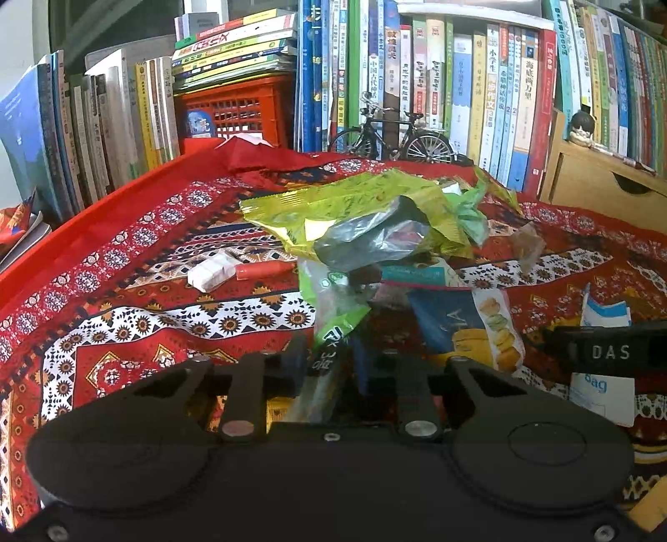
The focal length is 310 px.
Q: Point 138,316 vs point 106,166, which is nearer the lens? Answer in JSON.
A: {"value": "point 138,316"}
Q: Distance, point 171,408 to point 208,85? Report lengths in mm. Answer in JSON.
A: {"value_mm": 509}
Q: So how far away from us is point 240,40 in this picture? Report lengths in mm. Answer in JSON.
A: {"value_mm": 373}
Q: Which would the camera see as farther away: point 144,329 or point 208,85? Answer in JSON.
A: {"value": "point 208,85"}
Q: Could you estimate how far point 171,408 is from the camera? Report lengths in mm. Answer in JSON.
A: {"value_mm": 61}
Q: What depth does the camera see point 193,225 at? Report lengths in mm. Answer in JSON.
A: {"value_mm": 304}
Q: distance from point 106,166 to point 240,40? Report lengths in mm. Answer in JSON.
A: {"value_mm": 281}
